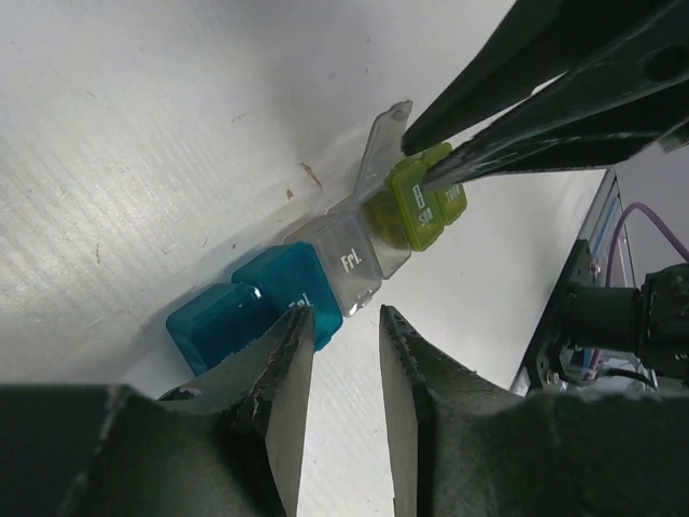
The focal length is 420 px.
what is distance of pixel (79, 377) to the camera
A: 29.6 cm B: 12.4 cm C: 19.1 cm D: 8.0 cm
=> B
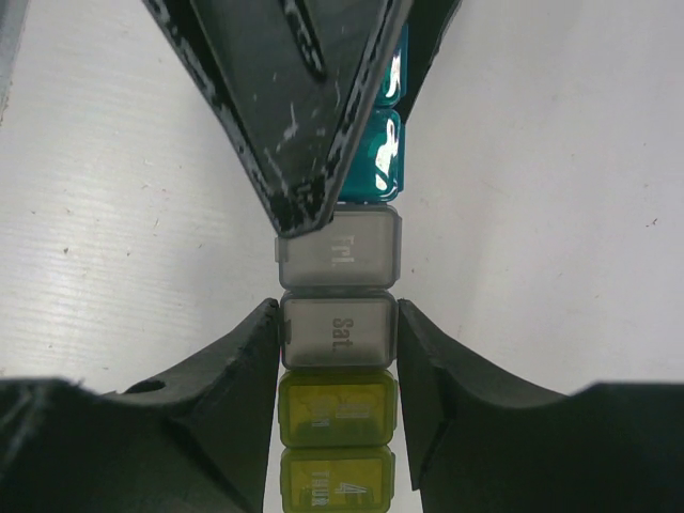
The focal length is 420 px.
what is distance of pixel (233, 15) to the camera
A: 8.2 cm B: 16.4 cm C: 4.1 cm
=> A
